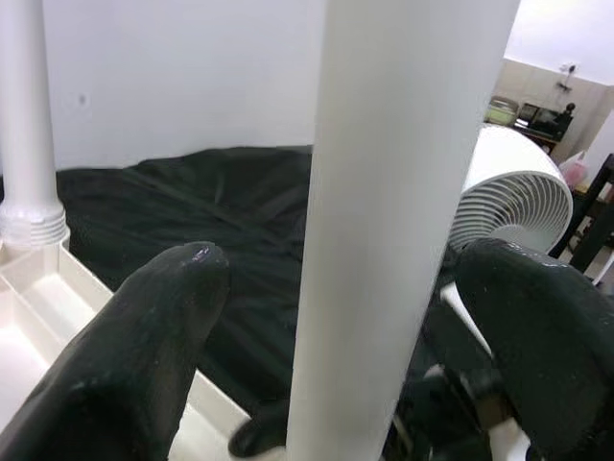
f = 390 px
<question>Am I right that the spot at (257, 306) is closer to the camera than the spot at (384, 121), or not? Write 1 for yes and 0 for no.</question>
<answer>0</answer>
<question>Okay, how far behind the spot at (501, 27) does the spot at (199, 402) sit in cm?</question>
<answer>19.7 cm</answer>
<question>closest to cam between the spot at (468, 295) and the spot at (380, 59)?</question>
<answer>the spot at (380, 59)</answer>
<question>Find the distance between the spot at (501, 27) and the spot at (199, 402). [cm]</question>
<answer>27.5 cm</answer>
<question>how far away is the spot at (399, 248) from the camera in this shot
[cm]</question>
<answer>8.9 cm</answer>
